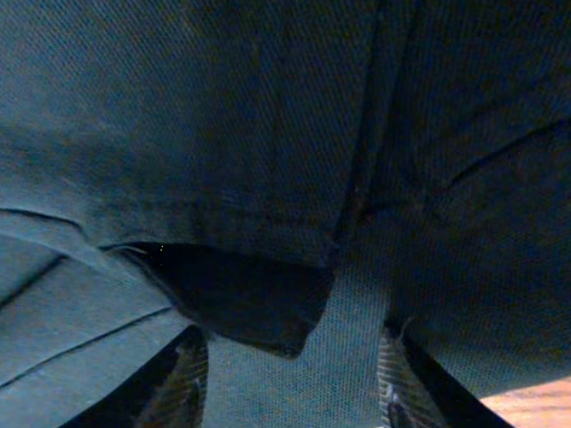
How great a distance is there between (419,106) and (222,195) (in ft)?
0.141

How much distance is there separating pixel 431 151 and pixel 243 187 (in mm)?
38

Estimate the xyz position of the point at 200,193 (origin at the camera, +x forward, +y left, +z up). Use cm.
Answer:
(8.4, 1.8, 0.4)

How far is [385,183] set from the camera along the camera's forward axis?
80mm

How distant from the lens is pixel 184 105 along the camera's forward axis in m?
0.078

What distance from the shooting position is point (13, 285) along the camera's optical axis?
11.0cm

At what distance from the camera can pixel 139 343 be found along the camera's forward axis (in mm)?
108

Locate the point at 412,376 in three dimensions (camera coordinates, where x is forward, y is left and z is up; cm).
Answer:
(7.0, -2.3, -2.9)

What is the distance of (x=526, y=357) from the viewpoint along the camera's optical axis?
3.71 inches

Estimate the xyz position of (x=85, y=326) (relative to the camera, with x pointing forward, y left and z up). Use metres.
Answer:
(0.107, 0.054, -0.030)

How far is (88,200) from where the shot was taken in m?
0.085

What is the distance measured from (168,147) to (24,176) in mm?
33

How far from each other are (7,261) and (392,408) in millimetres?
104

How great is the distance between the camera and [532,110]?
0.070 m

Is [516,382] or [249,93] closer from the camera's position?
[249,93]

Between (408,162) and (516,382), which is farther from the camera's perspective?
(516,382)

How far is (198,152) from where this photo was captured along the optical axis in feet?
0.266

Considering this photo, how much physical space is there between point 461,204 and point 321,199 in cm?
2.9

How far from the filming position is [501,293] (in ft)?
0.295

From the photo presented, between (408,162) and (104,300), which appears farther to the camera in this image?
(104,300)
